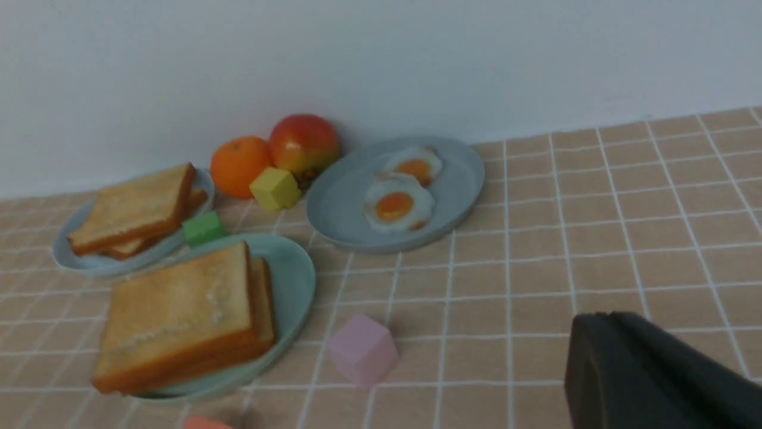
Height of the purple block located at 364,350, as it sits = 1.4 in
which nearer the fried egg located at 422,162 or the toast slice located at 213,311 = The toast slice
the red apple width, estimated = 2.9 in
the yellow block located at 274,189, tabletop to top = 1.4 in
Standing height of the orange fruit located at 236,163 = 2.4 in
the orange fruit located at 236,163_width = 2.3 in
